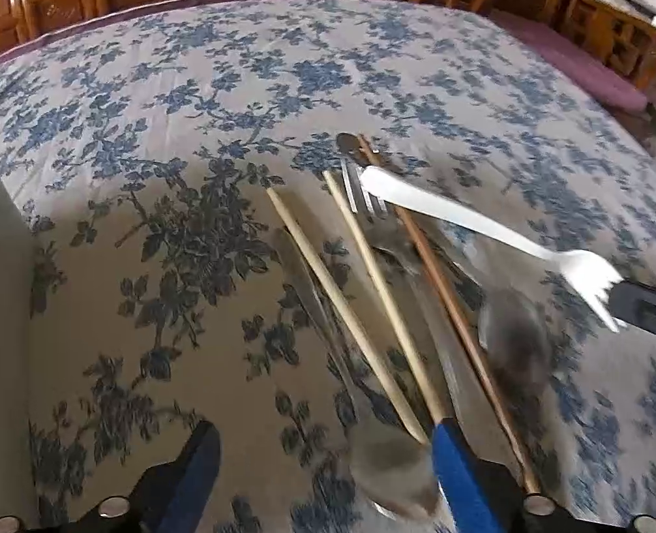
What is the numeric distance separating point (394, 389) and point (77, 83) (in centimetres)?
38.7

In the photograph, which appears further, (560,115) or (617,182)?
(560,115)

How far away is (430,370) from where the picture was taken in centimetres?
16.0

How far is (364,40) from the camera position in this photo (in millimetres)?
380

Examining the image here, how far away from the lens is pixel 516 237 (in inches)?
6.68

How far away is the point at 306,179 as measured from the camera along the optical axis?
0.738ft

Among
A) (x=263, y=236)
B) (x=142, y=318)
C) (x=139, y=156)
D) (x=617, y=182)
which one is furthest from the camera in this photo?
(x=617, y=182)

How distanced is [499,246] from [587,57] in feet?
3.697

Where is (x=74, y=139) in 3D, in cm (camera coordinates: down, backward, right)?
(-10.1, -24.5, -18.5)

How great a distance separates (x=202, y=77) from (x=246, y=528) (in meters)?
0.321

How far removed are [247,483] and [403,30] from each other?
0.483 metres

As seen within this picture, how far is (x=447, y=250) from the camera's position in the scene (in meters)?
0.202

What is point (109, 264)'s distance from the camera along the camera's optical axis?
179 millimetres

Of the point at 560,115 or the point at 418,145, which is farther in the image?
the point at 560,115

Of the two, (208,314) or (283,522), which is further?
(208,314)

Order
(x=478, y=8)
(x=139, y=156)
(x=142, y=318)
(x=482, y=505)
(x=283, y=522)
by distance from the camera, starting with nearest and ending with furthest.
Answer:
(x=482, y=505) → (x=283, y=522) → (x=142, y=318) → (x=139, y=156) → (x=478, y=8)

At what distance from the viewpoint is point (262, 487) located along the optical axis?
12.5 centimetres

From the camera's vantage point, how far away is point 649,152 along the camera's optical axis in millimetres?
1174

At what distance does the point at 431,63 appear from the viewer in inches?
14.20

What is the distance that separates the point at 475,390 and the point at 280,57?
1.053 ft

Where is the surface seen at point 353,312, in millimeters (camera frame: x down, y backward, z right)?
(20, -172, 11)

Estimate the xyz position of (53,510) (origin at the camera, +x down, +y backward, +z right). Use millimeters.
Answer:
(89, -106, -108)

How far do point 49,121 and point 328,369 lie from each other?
310mm
